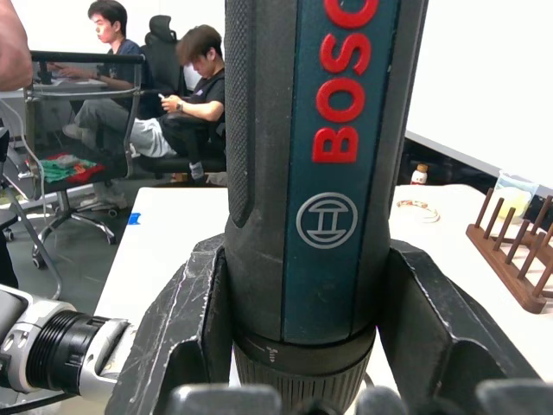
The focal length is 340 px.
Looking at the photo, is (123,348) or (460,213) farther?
(460,213)

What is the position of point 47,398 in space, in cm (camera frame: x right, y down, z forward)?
(-18.4, 15.0, 26.1)

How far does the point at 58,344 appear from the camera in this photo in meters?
0.24

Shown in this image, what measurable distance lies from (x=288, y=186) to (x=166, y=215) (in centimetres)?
58.0

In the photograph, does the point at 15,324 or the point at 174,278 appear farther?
the point at 15,324

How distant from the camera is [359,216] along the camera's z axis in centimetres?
6.5

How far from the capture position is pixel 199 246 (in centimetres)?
7.9

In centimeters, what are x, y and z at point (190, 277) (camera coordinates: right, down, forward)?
(-1.8, 1.4, 6.8)

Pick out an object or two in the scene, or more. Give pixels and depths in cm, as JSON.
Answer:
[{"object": "barrel", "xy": [314, 174], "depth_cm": 6.1}]

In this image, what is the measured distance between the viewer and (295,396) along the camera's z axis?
0.08 m

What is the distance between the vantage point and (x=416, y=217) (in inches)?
27.59

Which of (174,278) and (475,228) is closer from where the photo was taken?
(174,278)

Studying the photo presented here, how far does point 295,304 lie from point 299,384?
0.076 ft

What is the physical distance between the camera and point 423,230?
65.4 centimetres

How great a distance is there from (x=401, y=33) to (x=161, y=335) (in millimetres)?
66

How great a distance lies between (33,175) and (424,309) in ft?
5.24

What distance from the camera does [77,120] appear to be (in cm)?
140.6

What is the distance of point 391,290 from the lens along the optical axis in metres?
0.08
